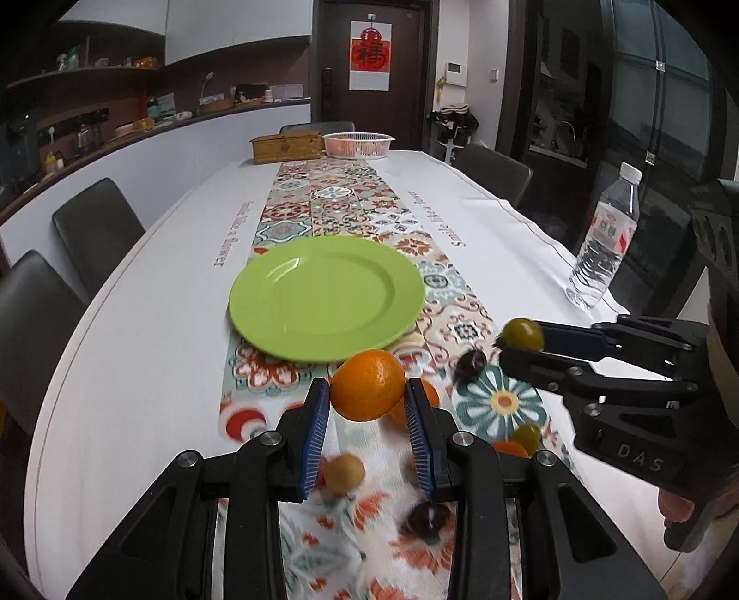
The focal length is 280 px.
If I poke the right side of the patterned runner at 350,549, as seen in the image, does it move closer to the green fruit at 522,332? no
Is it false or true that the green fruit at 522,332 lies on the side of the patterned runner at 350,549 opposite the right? false
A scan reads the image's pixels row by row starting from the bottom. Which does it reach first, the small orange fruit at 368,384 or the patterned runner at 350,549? the patterned runner
